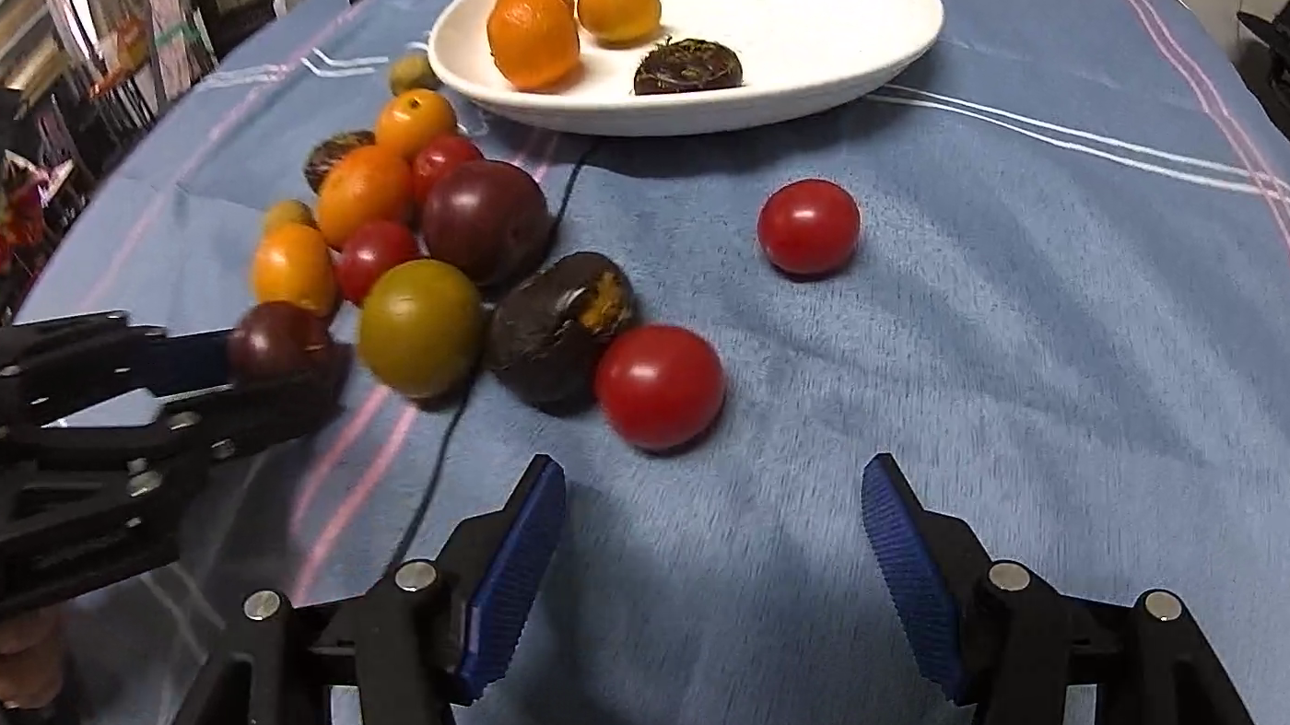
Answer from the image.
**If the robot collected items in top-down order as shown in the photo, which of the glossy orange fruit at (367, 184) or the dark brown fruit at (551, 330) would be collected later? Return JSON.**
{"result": "the dark brown fruit"}

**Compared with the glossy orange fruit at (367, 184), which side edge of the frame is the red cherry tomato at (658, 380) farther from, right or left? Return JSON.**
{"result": "left"}

